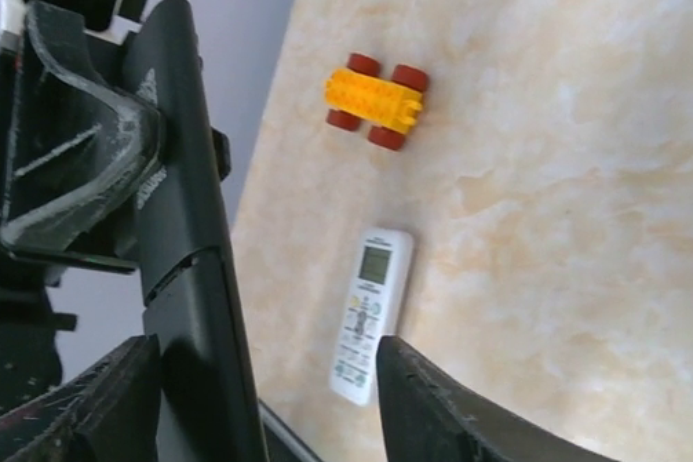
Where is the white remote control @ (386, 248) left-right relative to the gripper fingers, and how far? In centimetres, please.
8.1 cm right or so.
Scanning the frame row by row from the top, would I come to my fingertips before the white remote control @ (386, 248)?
No.
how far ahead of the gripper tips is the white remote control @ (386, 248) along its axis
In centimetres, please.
About 21.2 cm along the axis.
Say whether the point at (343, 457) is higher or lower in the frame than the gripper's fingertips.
The point at (343, 457) is lower in the frame.
